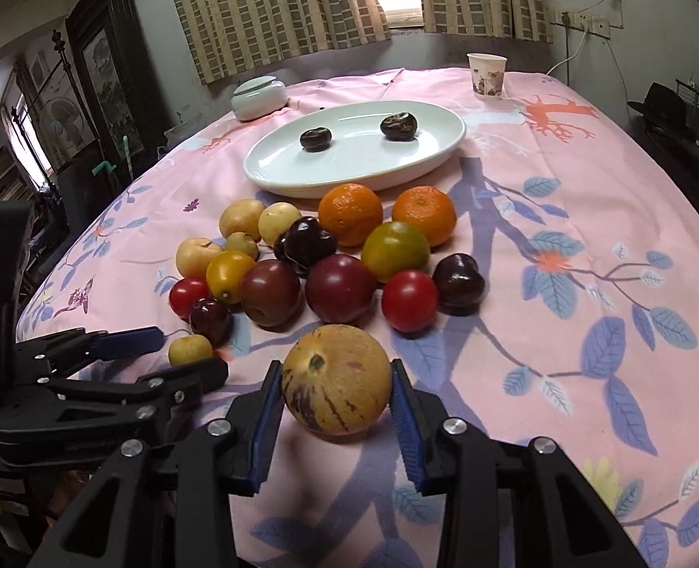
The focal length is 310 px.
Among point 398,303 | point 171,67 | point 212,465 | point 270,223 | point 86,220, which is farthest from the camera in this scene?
point 86,220

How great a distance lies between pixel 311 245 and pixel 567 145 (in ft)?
1.09

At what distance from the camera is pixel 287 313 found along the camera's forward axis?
0.587ft

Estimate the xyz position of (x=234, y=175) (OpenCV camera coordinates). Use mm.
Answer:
(-157, -150, 387)

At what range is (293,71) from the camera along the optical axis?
1.14 meters

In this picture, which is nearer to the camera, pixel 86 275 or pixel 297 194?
pixel 297 194

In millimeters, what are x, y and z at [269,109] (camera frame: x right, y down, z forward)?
(-180, -402, 611)

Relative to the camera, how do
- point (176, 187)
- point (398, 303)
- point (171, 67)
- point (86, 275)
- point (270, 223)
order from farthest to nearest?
point (171, 67) → point (176, 187) → point (86, 275) → point (270, 223) → point (398, 303)

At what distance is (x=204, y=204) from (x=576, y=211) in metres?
0.40

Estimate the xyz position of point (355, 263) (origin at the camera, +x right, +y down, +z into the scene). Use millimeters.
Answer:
(3, -11, 171)

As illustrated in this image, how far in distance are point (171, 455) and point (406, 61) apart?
53.42 inches

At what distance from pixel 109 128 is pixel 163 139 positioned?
1.431 ft

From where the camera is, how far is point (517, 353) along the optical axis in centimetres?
14.1

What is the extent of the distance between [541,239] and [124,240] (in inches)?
18.80

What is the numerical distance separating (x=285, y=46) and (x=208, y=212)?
3.545ft

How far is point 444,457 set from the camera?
66 millimetres

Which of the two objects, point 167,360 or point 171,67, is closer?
point 167,360

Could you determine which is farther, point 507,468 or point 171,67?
point 171,67

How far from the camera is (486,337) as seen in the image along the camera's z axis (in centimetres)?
15.4

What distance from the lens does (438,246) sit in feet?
0.69

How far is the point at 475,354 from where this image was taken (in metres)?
0.15

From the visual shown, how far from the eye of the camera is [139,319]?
8.69 inches

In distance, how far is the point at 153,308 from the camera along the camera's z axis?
0.742 ft
